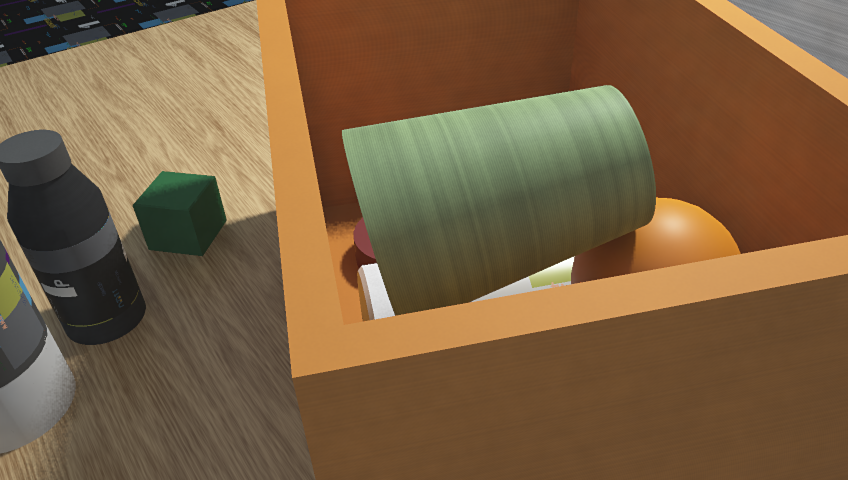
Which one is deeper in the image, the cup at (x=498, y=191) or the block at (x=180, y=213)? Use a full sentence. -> Of the block at (x=180, y=213) and the cup at (x=498, y=191), the one farther from the camera is the block.
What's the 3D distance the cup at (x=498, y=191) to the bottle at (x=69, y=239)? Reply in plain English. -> Straight-line distance, the cup at (x=498, y=191) to the bottle at (x=69, y=239): 24.1 cm.
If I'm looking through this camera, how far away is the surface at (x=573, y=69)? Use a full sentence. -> In camera coordinates, the surface at (x=573, y=69) has a depth of 44.5 cm.
